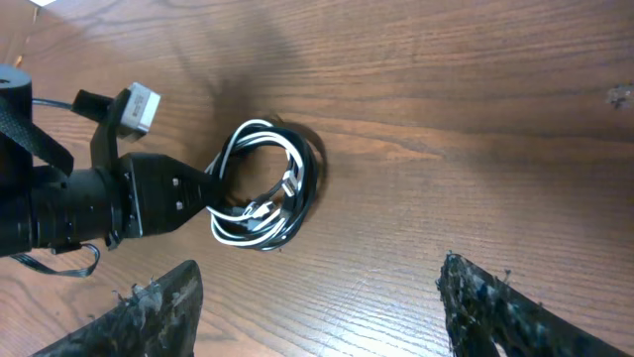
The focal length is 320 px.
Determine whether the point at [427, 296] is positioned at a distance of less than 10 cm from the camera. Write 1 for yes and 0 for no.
0
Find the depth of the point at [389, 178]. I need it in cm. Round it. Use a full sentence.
Seen from the camera, the point at [389, 178] lies at a depth of 26 cm.
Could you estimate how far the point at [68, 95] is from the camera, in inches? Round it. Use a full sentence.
The distance between the lens and the point at [68, 95] is 23 in.
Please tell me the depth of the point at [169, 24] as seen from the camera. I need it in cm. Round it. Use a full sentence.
From the lens, the point at [169, 24] is about 48 cm away.
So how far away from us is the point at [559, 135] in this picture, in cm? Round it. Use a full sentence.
The distance between the lens and the point at [559, 135] is 21 cm.
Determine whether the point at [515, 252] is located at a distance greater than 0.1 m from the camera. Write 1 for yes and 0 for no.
1
